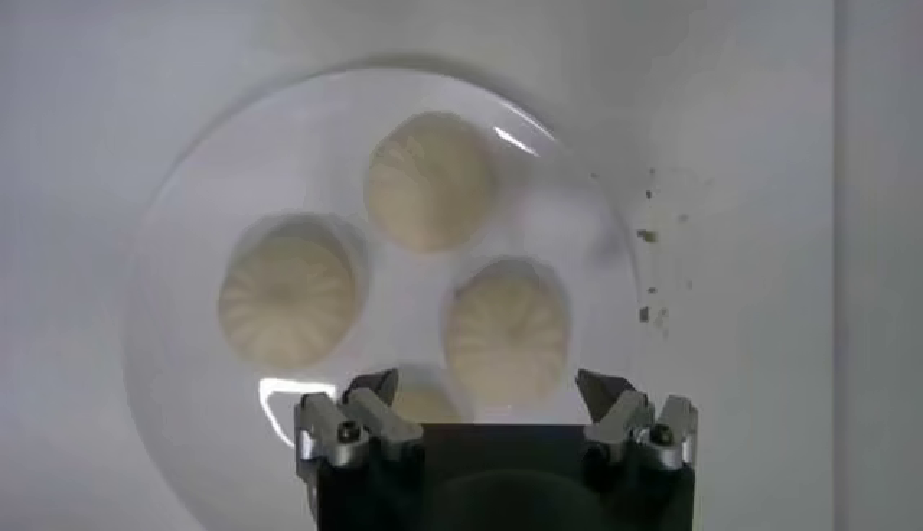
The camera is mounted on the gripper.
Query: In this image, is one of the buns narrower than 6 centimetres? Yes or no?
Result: No.
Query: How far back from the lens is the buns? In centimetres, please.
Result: Approximately 28.9 centimetres.
